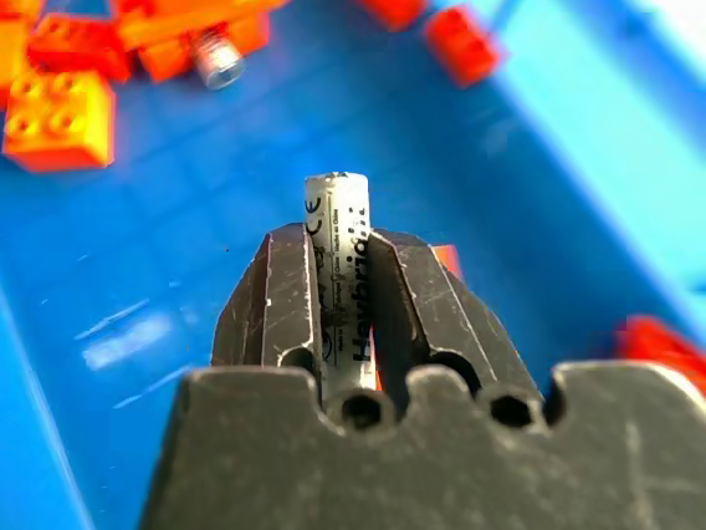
how wide the grey-silver battery near <218, 60> is? Spell it out.
Seventeen millimetres
